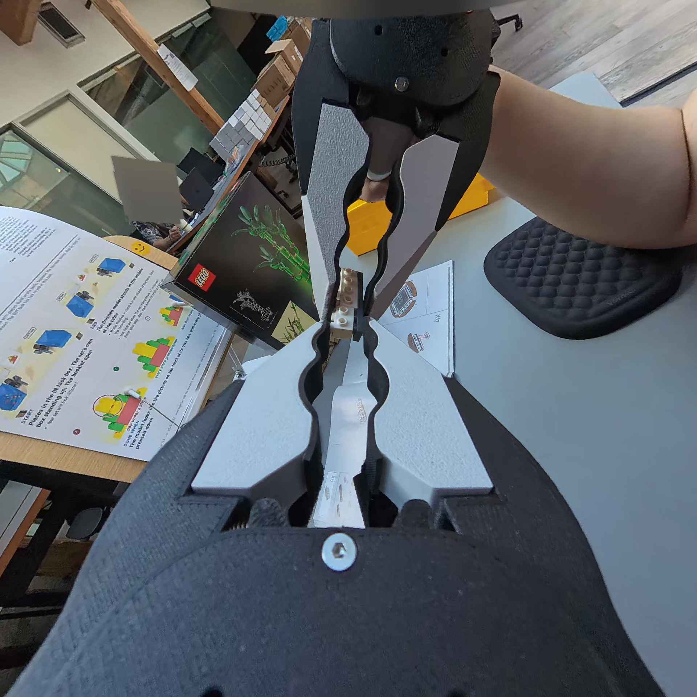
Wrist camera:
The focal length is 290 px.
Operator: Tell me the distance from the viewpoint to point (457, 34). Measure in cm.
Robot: 13 centimetres
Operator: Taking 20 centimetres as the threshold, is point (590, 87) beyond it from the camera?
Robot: yes
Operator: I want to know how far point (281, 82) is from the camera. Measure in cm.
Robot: 335 centimetres
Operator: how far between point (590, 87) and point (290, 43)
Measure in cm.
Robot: 460 centimetres
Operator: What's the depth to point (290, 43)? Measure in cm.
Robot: 352 centimetres
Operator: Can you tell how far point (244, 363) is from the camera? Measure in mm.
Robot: 679 millimetres
